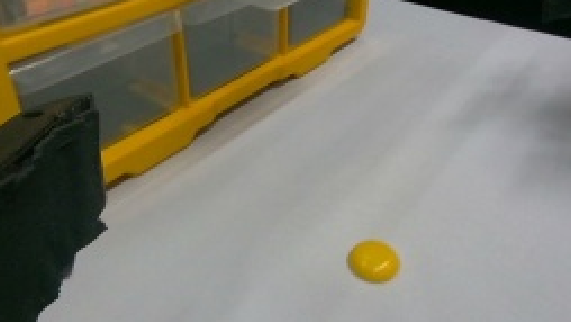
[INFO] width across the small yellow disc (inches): 1.0
